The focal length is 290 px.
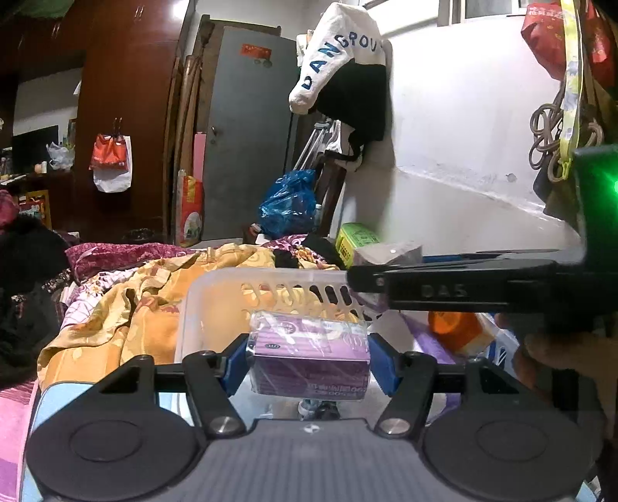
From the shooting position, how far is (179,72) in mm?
1727

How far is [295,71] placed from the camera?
2.123m

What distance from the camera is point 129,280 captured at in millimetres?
864

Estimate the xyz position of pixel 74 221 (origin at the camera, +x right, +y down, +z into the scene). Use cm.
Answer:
(-188.6, -43.3, 173.1)

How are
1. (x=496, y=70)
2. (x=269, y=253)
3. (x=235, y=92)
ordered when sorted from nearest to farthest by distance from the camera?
(x=496, y=70)
(x=269, y=253)
(x=235, y=92)

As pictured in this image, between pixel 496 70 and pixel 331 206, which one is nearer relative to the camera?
pixel 496 70

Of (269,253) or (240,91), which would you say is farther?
(240,91)

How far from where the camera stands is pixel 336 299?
274 millimetres

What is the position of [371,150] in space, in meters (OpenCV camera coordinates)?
(0.310, -0.608, 1.297)

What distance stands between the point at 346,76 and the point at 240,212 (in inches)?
69.74

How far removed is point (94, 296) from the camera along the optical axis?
744 mm

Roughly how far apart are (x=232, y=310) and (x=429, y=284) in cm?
16.5

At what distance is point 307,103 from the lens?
3.224 feet

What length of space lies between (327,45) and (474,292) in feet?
3.861

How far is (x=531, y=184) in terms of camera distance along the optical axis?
591 millimetres

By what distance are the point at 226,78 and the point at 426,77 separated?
1790mm

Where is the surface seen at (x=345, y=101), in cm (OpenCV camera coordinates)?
(15.6, -72.3, 103.8)

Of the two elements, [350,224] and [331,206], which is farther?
[331,206]

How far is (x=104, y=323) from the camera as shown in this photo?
0.667 m

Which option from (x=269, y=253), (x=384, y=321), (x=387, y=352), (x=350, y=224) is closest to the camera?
(x=387, y=352)

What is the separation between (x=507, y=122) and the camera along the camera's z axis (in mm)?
624

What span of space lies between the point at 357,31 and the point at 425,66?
14.03 inches

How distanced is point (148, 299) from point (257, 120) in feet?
6.842
